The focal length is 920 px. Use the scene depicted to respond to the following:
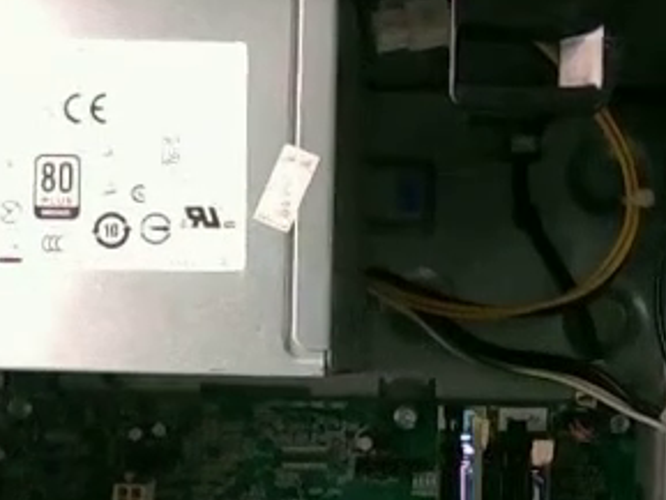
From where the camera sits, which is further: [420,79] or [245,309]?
[420,79]

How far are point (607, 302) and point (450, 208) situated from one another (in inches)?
2.54

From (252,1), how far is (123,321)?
0.064 m

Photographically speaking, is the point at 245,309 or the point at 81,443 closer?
the point at 245,309

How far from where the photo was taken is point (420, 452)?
0.304 metres

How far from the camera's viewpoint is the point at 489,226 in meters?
0.322

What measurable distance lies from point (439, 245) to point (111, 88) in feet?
0.545

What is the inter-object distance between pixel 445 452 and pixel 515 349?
4.2cm

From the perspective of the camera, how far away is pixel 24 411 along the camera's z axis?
31.7 cm

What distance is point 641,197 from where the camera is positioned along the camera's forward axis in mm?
260

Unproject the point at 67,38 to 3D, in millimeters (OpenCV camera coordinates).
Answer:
(-49, -39, 181)

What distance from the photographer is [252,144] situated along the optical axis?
0.175m

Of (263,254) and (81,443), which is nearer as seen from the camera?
(263,254)

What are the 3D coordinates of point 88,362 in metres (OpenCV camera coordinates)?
(-0.045, 0.021, 0.173)

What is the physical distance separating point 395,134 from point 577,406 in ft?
0.374

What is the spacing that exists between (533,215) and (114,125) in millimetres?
180

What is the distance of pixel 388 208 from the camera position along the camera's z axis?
1.068ft

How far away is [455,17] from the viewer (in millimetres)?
177

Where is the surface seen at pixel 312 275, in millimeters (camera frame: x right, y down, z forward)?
(-4, 5, 171)

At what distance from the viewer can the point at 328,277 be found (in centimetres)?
17.1

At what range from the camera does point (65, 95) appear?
17.9 centimetres
